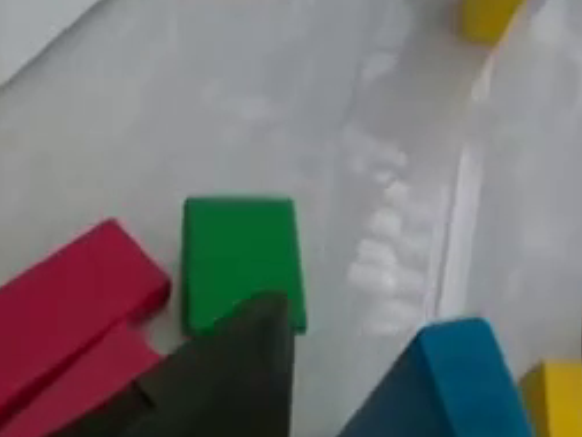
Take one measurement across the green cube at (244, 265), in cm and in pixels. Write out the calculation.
Physical size ≈ 3.0 cm
Edges: (182, 265), (300, 265)
Apparent size = 300 - 182 = 118 px
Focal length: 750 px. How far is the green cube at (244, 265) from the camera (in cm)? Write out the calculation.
Depth = focal length * physical size / apparent size = 750 * 3.0 / 118 = 19.1 cm
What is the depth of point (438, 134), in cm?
26.2
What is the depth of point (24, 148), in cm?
21.7
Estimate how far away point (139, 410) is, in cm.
6.9
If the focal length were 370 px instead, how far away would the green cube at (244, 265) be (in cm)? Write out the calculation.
Depth = focal length * physical size / apparent size = 370 * 3.0 / 118 = 9.4 cm
